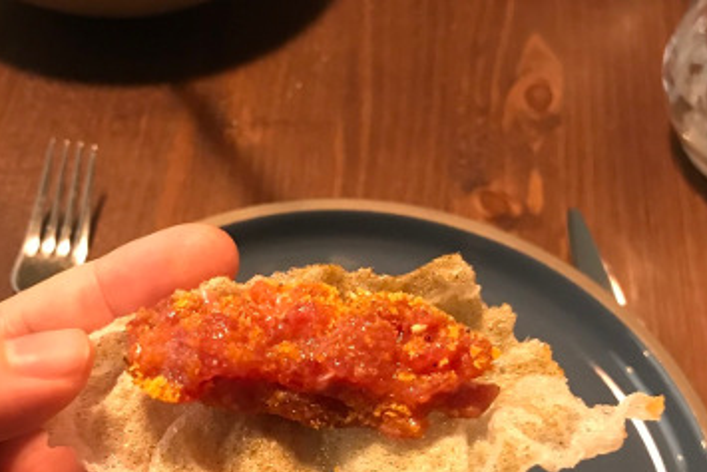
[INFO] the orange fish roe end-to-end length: 9 centimeters
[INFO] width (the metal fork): 2 centimeters
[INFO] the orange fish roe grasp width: 3 centimeters
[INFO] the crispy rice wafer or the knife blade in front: the crispy rice wafer
